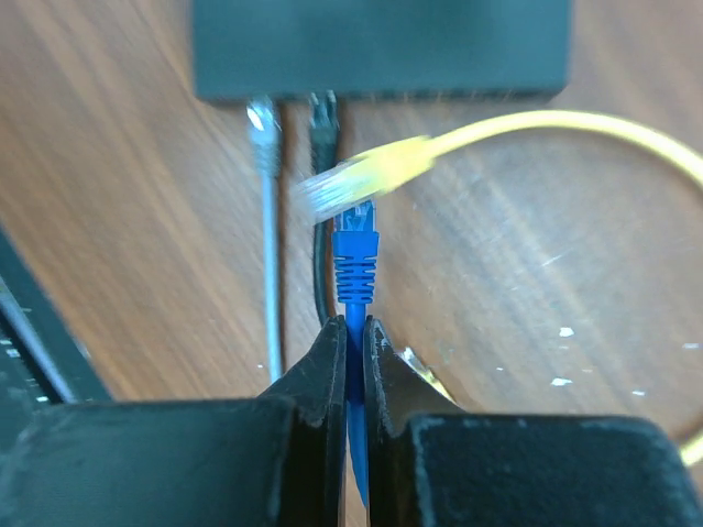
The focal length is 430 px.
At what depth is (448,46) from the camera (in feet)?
0.574

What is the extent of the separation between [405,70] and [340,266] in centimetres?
9.7

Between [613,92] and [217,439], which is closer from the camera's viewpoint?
[217,439]

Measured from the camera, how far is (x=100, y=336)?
0.799ft

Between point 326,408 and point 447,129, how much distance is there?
0.164 meters

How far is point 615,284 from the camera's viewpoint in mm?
202

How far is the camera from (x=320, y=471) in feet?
0.171

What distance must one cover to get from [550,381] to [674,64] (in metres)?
0.154

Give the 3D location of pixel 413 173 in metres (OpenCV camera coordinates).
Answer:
(0.019, -0.028, 0.133)

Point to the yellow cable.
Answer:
(516, 124)

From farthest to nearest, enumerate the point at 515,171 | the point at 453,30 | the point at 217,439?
the point at 515,171
the point at 453,30
the point at 217,439

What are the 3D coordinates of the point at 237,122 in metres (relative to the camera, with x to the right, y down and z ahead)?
(-0.057, -0.070, 0.217)

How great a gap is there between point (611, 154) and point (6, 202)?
313mm

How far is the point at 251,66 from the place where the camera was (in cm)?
18.7

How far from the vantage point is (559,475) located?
0.031m

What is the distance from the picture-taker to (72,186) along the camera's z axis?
23.4 cm

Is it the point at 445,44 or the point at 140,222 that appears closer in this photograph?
the point at 445,44

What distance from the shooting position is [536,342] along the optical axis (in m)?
0.210
